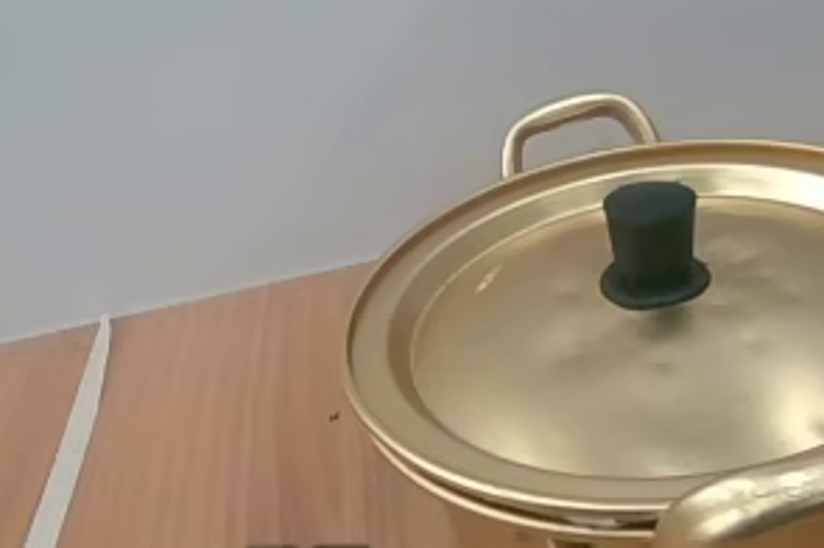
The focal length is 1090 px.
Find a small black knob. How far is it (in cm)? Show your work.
Position in the image: (652, 272)
Edges: (655, 183), (655, 306)
Span in pixels = 306 − 183 = 123 px
Physical span ≈ 3.1 cm
Distance = focal length × physical span ÷ span in pixels = 1090 × 3.1 ÷ 123 = 27.5 cm
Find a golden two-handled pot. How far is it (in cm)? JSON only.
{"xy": [682, 376], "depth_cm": 25.0}
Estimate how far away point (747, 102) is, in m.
0.47
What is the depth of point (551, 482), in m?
0.23
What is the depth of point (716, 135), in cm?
48.1
